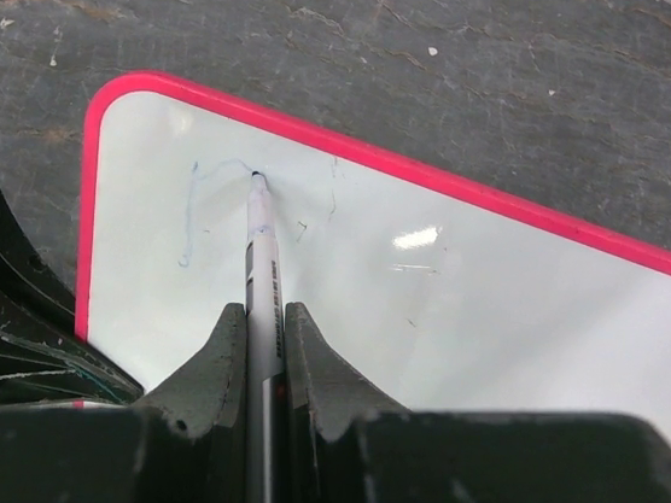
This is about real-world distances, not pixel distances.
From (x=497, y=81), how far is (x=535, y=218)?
28.6 centimetres

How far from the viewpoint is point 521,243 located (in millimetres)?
175

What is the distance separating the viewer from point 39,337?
0.21 meters

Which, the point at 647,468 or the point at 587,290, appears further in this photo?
the point at 587,290

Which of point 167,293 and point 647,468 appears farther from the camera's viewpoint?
point 167,293

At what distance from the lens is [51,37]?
1.204ft

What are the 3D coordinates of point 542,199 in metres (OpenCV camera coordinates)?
(0.154, -0.039, 0.413)

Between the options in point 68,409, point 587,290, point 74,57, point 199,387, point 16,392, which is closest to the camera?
point 68,409

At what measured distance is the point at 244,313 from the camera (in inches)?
5.18

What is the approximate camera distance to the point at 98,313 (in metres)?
0.21

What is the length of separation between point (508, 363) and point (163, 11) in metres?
0.35

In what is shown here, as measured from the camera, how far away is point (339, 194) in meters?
0.17

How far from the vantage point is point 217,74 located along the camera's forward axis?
38.4 centimetres

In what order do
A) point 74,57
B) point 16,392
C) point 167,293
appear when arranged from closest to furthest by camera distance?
1. point 167,293
2. point 16,392
3. point 74,57

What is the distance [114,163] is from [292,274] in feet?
0.24

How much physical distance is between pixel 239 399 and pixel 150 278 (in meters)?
0.13

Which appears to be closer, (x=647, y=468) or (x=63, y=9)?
(x=647, y=468)

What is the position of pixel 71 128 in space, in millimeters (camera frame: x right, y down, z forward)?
(-193, -90, 360)

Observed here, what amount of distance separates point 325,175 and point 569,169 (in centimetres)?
30.9

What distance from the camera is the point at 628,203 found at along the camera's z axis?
42.4cm

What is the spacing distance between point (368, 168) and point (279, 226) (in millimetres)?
37

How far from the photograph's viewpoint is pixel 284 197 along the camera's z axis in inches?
6.95

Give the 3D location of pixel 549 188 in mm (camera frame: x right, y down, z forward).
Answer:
(160, -48, 415)
